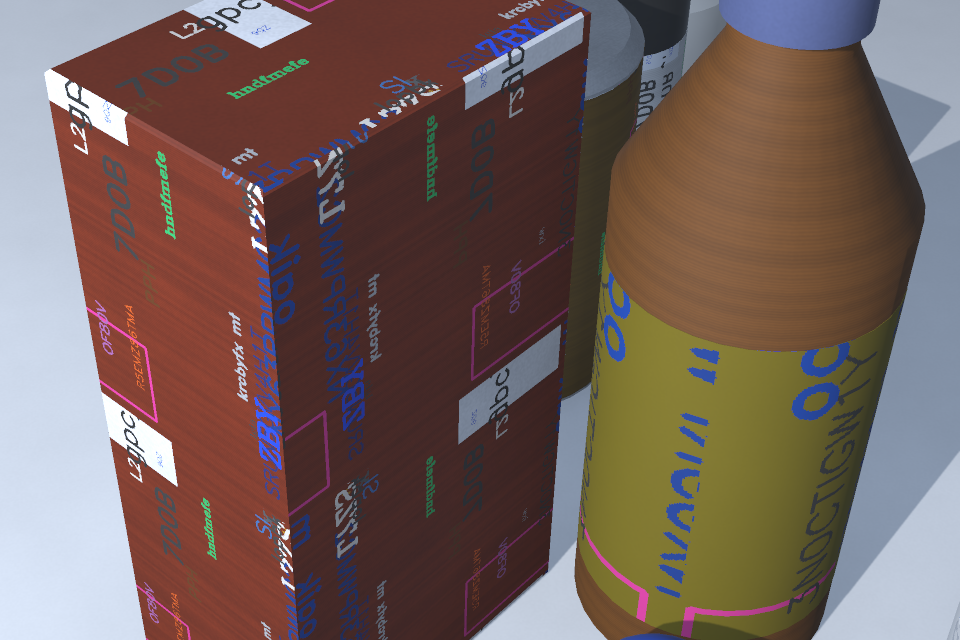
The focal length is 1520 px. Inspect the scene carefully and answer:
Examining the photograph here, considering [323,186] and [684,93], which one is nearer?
[323,186]

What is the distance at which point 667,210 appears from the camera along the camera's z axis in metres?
0.301

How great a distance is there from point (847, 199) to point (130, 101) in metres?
0.135

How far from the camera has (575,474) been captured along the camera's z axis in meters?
0.425

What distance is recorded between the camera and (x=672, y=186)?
0.300 m

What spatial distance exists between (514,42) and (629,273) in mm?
58

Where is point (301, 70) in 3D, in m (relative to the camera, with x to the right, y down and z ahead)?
(-0.032, -0.045, 0.273)

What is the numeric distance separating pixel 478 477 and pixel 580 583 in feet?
0.197

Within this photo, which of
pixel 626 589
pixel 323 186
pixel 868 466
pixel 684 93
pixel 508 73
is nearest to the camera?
pixel 323 186

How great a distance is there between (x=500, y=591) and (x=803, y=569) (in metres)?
0.075

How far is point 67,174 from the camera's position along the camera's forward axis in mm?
284

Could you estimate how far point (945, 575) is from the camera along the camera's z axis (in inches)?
15.71

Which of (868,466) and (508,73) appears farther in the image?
(868,466)

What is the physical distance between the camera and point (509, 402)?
13.31 inches

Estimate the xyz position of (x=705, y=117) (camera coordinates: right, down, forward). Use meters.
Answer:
(0.044, -0.039, 0.296)

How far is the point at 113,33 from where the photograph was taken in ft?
2.009

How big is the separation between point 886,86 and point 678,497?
0.312 m

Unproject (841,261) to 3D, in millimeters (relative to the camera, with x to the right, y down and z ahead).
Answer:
(70, -11, 294)

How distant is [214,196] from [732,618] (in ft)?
0.564

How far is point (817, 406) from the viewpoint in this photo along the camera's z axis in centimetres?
31.6

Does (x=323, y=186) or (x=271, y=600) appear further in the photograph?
(x=271, y=600)

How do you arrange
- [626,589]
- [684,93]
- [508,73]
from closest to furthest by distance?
1. [508,73]
2. [684,93]
3. [626,589]

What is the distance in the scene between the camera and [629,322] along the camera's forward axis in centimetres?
32.0
